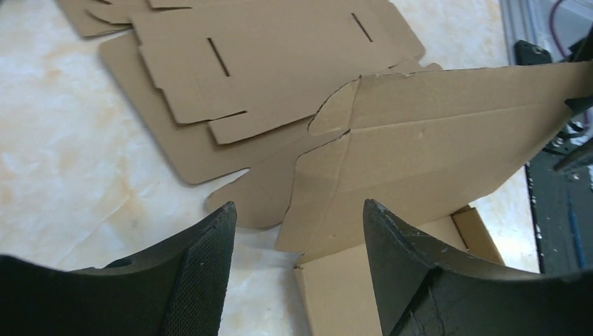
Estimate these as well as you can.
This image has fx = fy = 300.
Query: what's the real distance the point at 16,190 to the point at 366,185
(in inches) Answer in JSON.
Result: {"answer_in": 10.2}
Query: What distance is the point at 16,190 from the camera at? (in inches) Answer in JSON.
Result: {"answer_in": 8.9}
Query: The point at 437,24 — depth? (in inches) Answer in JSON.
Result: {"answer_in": 18.0}
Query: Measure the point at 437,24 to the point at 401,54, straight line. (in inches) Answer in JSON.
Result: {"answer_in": 4.8}
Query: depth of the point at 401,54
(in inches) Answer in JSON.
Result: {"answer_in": 15.5}
